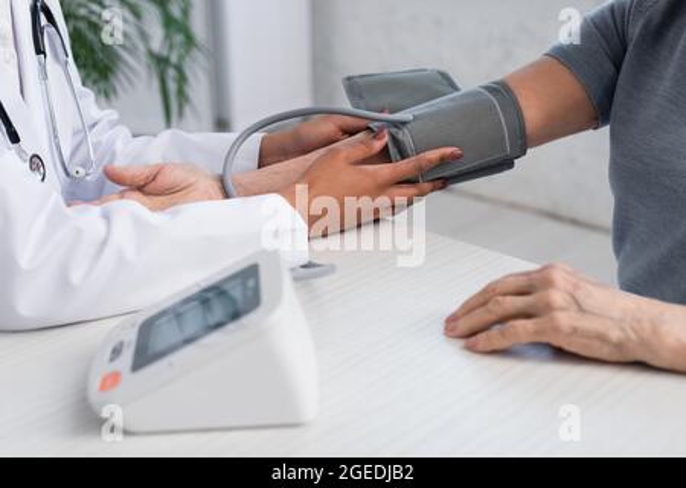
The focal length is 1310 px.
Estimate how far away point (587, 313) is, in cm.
88.8
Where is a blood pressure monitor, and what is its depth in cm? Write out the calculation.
Position in the image: (214, 356)
Endpoints: (89, 392), (305, 328)
Span in the image = √((305 - 89)² + (392 - 328)²) = 225 px
Physical span ≈ 14.1 cm
Depth = focal length · physical span / span in the image = 1310 · 14.1 / 225 = 82.1 cm
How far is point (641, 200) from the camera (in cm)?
106.5
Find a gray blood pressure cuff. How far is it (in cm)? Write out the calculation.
Position in the image: (462, 130)
Endpoints: (372, 125), (525, 134)
Span in the image = √((525 - 372)² + (134 - 125)²) = 153 px
Physical span ≈ 12.8 cm
Depth = focal length · physical span / span in the image = 1310 · 12.8 / 153 = 109.6 cm
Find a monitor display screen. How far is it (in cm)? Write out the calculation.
Position in the image: (197, 316)
Endpoints: (134, 354), (258, 281)
Span in the image = √((258 - 134)² + (354 - 281)²) = 144 px
Physical span ≈ 9.2 cm
Depth = focal length · physical span / span in the image = 1310 · 9.2 / 144 = 83.7 cm
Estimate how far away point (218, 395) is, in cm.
81.6
